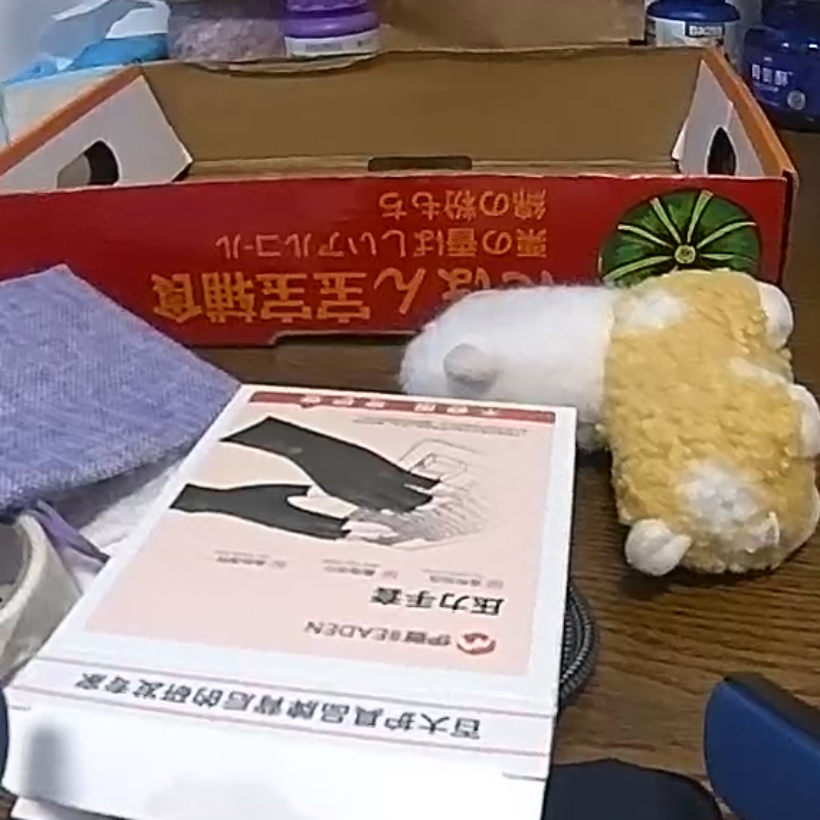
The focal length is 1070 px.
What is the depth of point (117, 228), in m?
0.398
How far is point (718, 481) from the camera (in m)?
0.257
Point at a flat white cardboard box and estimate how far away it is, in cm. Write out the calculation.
Position in the image: (344, 584)
Edges: (73, 606), (557, 653)
Apparent size = √((557 − 73)² + (653 − 606)²) = 486 px
Actual size ≈ 9.5 cm
Depth = focal length × actual size ÷ apparent size = 1070 × 9.5 ÷ 486 = 20.9 cm
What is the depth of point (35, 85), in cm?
69.5
